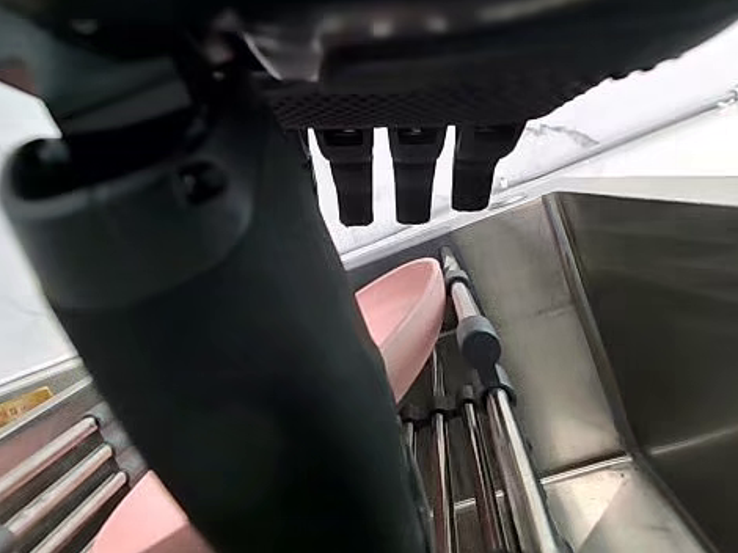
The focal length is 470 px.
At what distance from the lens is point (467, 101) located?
0.07 metres

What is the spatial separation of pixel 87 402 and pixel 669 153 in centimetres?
48.4

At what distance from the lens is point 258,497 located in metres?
0.06

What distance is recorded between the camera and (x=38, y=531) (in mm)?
211

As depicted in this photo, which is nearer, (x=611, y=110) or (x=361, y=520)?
(x=361, y=520)

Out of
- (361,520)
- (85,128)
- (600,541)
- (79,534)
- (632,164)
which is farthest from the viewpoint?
(632,164)

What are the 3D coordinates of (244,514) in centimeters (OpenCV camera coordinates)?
(-1.7, 3.1, 6.6)

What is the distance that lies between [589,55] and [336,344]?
0.05 meters

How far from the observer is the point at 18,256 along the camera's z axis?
530 mm

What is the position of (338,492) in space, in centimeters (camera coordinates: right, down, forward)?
(-0.4, 3.0, 6.8)

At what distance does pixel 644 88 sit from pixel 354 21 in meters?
0.47

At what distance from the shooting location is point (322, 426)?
6.2 centimetres

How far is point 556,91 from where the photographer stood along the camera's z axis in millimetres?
67

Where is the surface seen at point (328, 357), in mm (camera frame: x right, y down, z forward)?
(-5, 10, 61)

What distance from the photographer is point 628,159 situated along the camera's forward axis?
1.352ft

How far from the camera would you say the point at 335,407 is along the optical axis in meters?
0.06

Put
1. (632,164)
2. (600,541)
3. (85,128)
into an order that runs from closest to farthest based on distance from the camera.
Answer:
1. (85,128)
2. (600,541)
3. (632,164)

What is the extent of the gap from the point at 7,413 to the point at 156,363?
497 millimetres

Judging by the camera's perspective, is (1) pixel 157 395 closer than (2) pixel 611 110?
Yes

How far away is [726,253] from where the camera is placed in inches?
5.15

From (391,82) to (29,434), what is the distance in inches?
12.55
